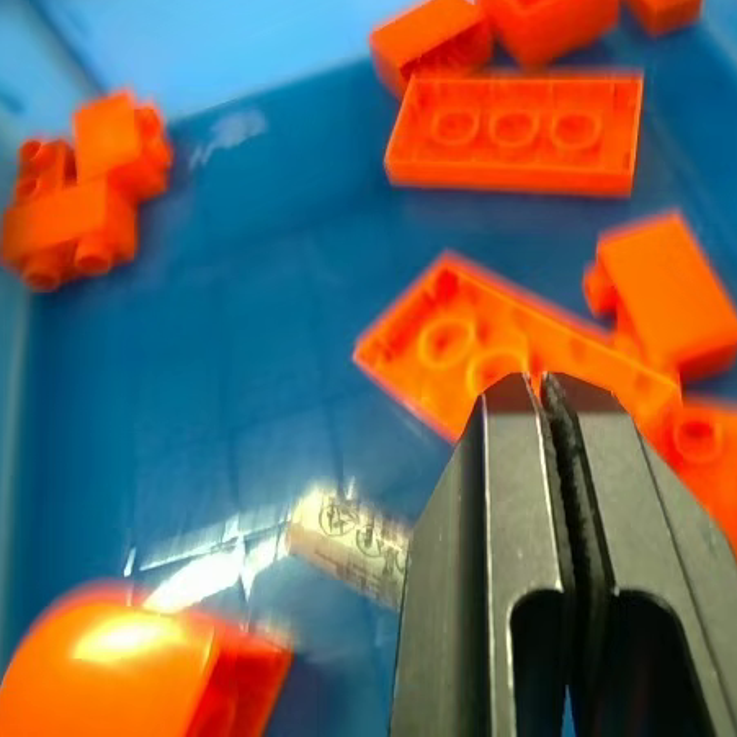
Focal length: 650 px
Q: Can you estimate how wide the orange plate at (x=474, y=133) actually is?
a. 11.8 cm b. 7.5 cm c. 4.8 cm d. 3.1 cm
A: d
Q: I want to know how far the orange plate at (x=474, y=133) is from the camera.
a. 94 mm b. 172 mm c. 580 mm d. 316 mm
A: b
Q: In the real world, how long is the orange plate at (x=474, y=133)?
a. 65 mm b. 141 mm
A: a
